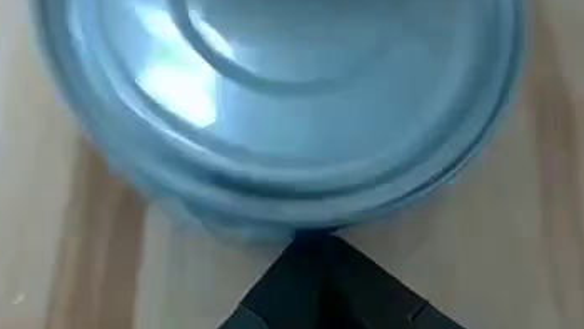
Q1. depth of the spot at x=377, y=328
Tell me briefly.
A1. I'd say 68 mm.

Q2. Could you tell me how far apart the spot at x=44, y=174 and the spot at x=377, y=328 really are? Tell me briefly.
A2. Around 83 mm, point to point.

Q3. Which is more close to camera, the spot at x=44, y=174 or the spot at x=369, y=92? Tell me briefly.
A3. The spot at x=369, y=92 is the nearer one.

Q4. I need the actual distance from the spot at x=127, y=50 to the spot at x=316, y=22, not the on-screen one. Tell me briefly.
A4. About 32 mm.

Q5. Let me know the depth of the spot at x=316, y=22. Tell me briefly.
A5. 92 mm, roughly.

Q6. Camera-to-spot at x=406, y=57 range? Tell me briefly.
A6. That's 93 mm.

